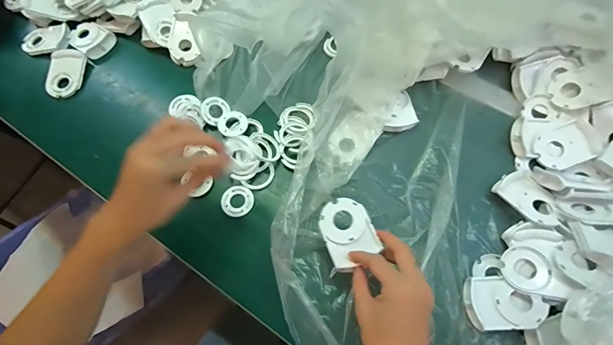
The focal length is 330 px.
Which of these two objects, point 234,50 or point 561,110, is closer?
point 561,110

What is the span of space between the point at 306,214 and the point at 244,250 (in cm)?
10.2

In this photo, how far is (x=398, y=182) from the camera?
468mm

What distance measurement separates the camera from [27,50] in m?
0.578

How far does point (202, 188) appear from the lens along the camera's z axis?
461 mm

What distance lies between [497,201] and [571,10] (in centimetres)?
31.8

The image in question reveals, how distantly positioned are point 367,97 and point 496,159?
0.208m

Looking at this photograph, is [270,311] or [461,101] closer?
[270,311]

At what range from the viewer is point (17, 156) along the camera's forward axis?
57.10 inches

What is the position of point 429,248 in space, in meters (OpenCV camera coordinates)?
(0.151, 0.093, 0.404)

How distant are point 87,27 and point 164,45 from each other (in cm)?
16.9

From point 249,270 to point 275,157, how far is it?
161mm

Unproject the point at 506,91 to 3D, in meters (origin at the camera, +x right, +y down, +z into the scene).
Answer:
(0.311, -0.126, 0.513)

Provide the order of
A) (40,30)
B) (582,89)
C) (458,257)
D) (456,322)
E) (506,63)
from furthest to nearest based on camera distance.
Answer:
(40,30)
(506,63)
(582,89)
(458,257)
(456,322)

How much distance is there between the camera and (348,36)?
0.454 m

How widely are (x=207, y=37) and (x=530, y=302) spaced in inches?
22.52

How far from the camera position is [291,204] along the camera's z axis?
1.385ft

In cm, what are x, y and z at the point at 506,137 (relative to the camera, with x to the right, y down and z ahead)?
(29.6, -5.2, 49.0)

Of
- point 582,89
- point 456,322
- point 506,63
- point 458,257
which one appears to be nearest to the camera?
point 456,322

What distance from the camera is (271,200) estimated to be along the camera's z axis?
0.472 meters

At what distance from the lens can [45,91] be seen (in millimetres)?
545

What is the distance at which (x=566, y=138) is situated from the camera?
46.4cm

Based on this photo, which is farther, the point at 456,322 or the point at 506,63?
the point at 506,63
